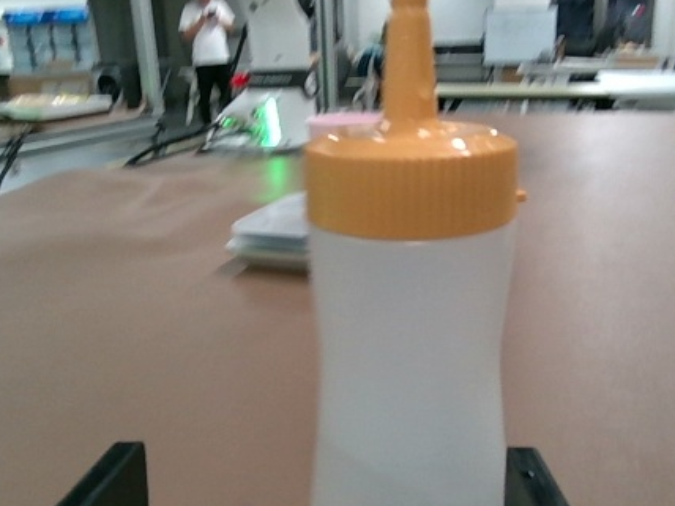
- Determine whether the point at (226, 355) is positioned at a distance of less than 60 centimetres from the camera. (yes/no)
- yes
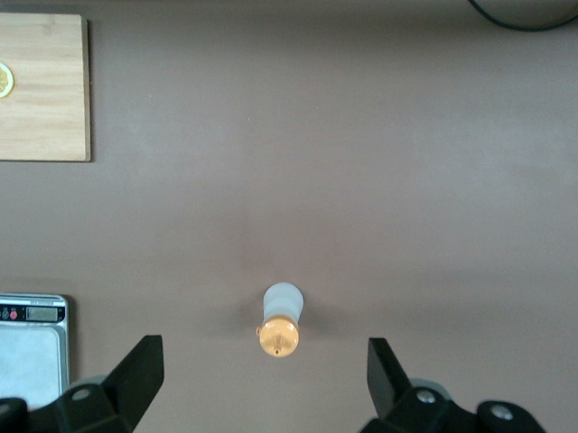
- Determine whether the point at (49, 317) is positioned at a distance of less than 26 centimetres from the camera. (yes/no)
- no
